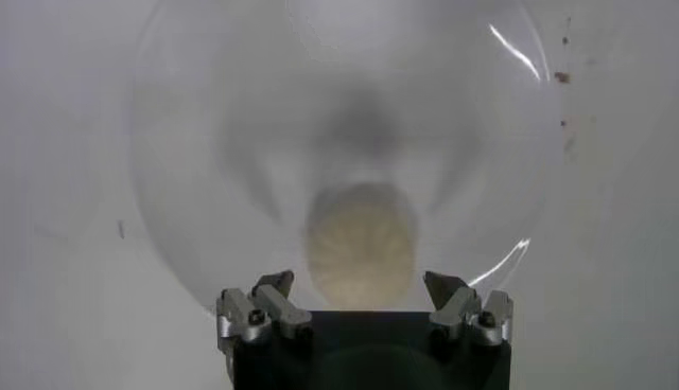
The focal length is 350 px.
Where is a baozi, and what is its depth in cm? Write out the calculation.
Pixel: (361, 252)
Edges: (307, 247), (413, 247)
Span in the image = 413 - 307 = 106 px
Physical span: about 8.5 cm
Distance from the camera = focal length * physical span / span in the image = 350 * 8.5 / 106 = 28.1 cm
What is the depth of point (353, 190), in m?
0.274
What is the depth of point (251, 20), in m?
0.244
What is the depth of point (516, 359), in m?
0.331
